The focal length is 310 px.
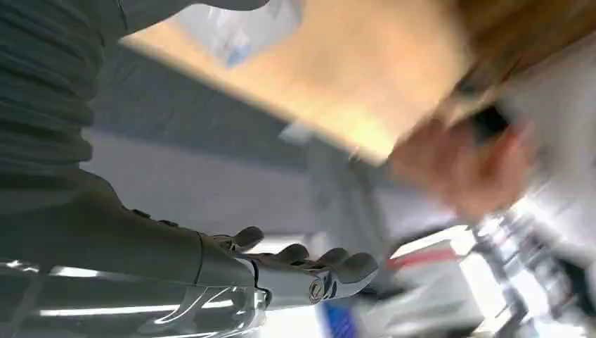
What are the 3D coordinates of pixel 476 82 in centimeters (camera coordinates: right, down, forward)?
(24.9, -12.4, 42.3)

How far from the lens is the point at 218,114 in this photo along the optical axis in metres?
1.496

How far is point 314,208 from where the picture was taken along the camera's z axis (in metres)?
1.568

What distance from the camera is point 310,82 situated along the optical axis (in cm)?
35.4

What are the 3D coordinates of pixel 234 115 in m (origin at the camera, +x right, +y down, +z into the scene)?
(-0.323, -0.285, 1.539)

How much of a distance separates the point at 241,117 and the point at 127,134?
544mm

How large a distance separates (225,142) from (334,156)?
618 millimetres

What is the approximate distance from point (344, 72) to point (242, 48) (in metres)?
0.146

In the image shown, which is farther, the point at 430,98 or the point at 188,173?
the point at 188,173

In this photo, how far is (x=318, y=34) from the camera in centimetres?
29.6

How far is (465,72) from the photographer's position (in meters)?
0.424

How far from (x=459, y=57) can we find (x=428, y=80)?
0.045 metres

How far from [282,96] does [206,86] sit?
42.19 inches

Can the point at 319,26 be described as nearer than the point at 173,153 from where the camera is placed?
Yes

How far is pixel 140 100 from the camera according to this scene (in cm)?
127.7

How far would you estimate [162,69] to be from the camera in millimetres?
1176

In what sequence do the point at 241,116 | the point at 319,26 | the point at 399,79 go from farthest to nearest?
the point at 241,116, the point at 399,79, the point at 319,26

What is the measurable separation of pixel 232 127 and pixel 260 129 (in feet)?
0.545

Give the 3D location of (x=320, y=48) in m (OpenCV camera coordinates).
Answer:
(0.023, -0.127, 0.314)

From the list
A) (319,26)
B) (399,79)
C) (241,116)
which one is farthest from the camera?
(241,116)

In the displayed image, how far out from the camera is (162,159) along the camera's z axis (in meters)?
1.687

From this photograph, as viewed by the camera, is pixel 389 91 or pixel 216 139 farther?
pixel 216 139

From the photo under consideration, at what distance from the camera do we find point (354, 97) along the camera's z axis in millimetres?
405
